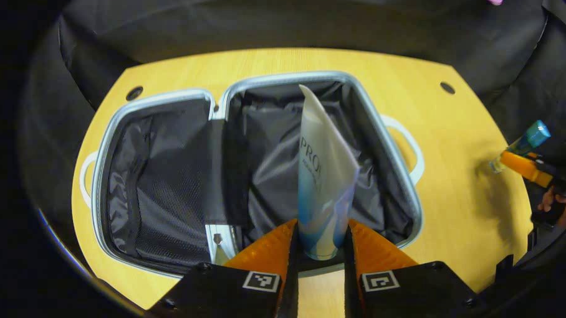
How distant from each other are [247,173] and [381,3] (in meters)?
0.476

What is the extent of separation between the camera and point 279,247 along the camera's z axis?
0.106m

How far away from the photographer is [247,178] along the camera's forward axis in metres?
0.267

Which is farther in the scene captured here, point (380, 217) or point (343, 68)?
point (343, 68)

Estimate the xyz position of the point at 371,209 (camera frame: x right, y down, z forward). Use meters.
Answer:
(0.113, 0.080, 0.237)

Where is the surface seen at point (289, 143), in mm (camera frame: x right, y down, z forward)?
(10, -26, 297)

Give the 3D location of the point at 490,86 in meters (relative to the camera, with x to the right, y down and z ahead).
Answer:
(0.873, -0.328, 0.427)

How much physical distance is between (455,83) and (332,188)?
0.619 m

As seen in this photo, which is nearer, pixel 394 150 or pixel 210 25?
pixel 394 150

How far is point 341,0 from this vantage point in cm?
27.2

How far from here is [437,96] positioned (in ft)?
1.158

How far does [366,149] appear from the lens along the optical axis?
0.269 metres

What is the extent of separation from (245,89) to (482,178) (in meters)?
0.514

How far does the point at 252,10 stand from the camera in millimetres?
308

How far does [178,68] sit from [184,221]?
430 mm

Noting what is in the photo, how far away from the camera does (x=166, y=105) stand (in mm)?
282

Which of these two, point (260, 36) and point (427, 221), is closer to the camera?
point (427, 221)

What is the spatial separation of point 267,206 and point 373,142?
176 millimetres

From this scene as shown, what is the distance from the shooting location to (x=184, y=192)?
8.72 inches

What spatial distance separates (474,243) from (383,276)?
0.367 meters

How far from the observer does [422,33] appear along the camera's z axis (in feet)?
1.048
